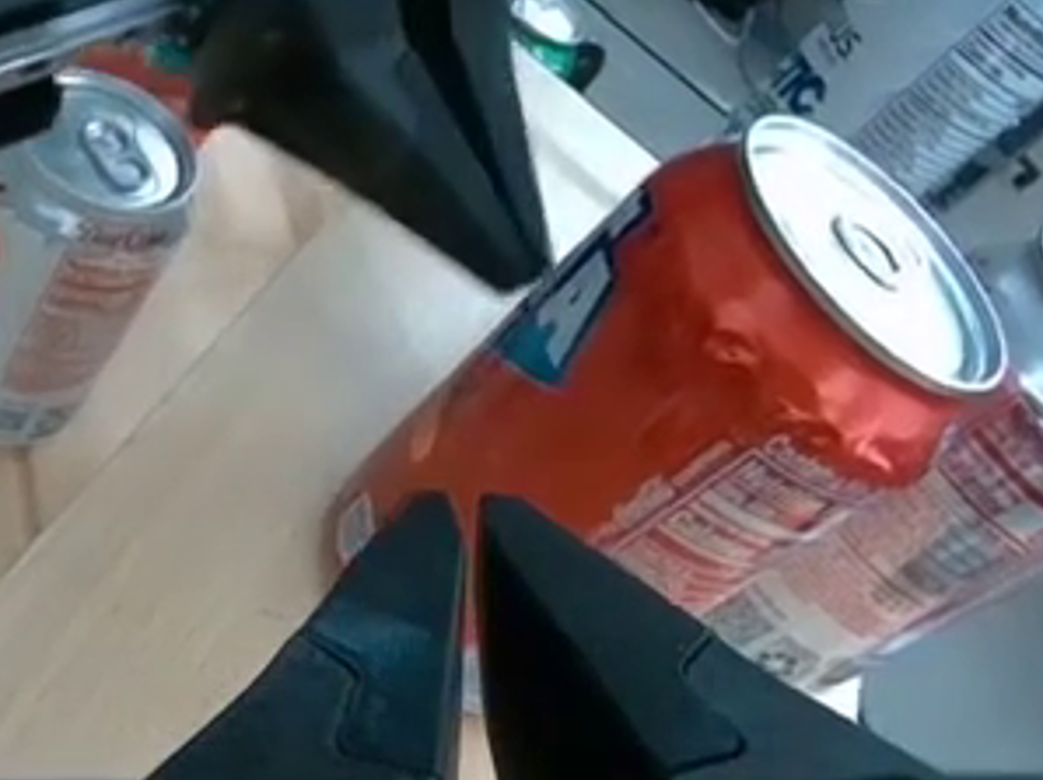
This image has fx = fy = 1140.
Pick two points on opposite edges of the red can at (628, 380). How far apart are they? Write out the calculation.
Real size ≈ 5.7 cm
Opposite edges: (539, 287), (786, 545)
Size in the image = √((786 - 539)² + (545 - 287)²) = 357 px
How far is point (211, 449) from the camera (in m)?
0.243
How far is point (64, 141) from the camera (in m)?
0.310
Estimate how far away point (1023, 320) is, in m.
0.216
